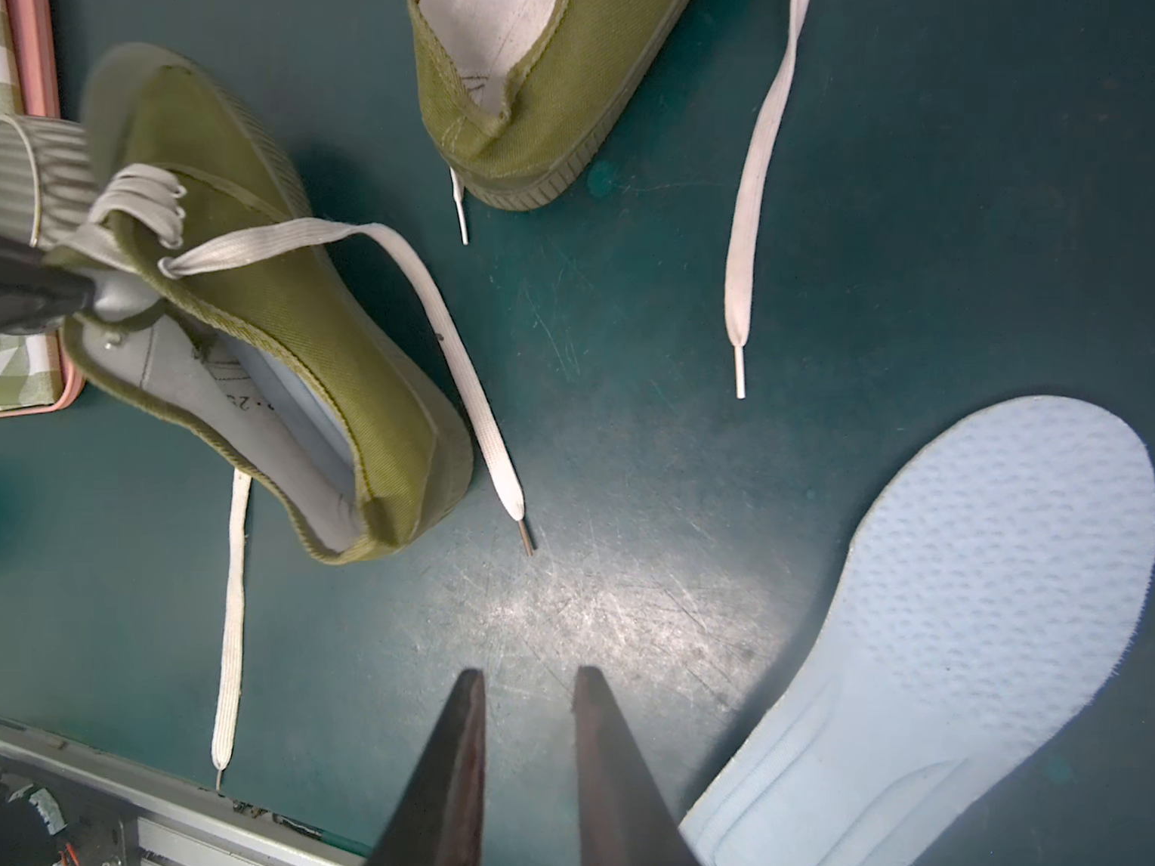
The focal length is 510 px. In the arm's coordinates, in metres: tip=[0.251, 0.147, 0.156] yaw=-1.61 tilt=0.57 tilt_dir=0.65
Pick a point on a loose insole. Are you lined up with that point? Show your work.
Loose insole: pixel (955, 595)
Going straight down, the gripper lands at: (640, 522)
Offset right in the picture ≈ 0.118 m
Offset up in the picture ≈ -0.015 m
Picture right, in the arm's axes = (cos(yaw), sin(yaw)) = (cos(-1.61), sin(-1.61)) = (-0.039, -0.999)
Picture up, in the arm's axes = (-sin(yaw), cos(yaw)) = (0.999, -0.039)
Move = offset right · picture right + offset up · picture up = 0.118 · (-0.039, -0.999) + (-0.015) · (0.999, -0.039) = (-0.020, -0.117) m
New position = tip + move = (0.251, 0.147) + (-0.020, -0.117) = (0.231, 0.030) m
Length of the move = √((-0.020)² + (-0.117)²) = 0.119 m
Lined up (within 0.02 m)? 0.119 ≥ 0.02, so no
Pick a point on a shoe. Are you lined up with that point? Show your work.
Shoe: pixel (281, 298)
Going straight down, the gripper lands at: (640, 522)
Offset right in the picture ≈ -0.129 m
Offset up in the picture ≈ 0.089 m
Picture right, in the arm's axes = (cos(yaw), sin(yaw)) = (cos(-1.61), sin(-1.61)) = (-0.039, -0.999)
Picture up, in the arm's axes = (-sin(yaw), cos(yaw)) = (0.999, -0.039)
Move = offset right · picture right + offset up · picture up = -0.129 · (-0.039, -0.999) + 0.089 · (0.999, -0.039) = (0.094, 0.125) m
New position = tip + move = (0.251, 0.147) + (0.094, 0.125) = (0.345, 0.272) m
Length of the move = √(0.094² + 0.125²) = 0.156 m
Lined up (within 0.02 m)? 0.156 ≥ 0.02, so no
